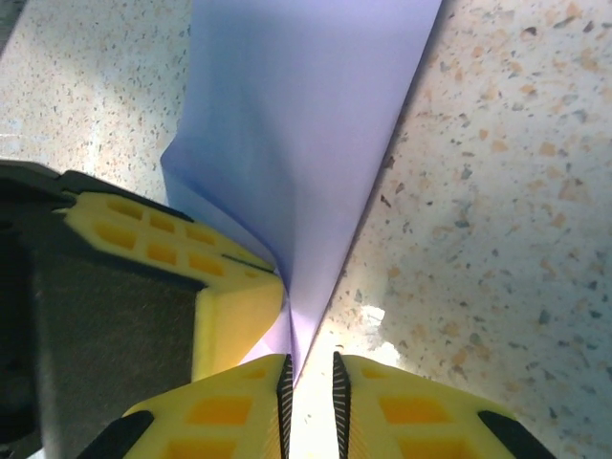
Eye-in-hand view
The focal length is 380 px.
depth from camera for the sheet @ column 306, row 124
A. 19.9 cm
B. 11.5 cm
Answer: B
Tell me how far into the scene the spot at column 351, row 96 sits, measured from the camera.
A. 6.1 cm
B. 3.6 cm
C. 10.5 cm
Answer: C
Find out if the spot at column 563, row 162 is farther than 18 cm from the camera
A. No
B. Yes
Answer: A
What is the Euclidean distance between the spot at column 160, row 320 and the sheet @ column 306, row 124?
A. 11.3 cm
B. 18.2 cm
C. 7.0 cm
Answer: C
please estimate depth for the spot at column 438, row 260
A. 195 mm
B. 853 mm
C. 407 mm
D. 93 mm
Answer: D
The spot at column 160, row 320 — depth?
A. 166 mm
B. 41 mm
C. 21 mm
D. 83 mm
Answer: D
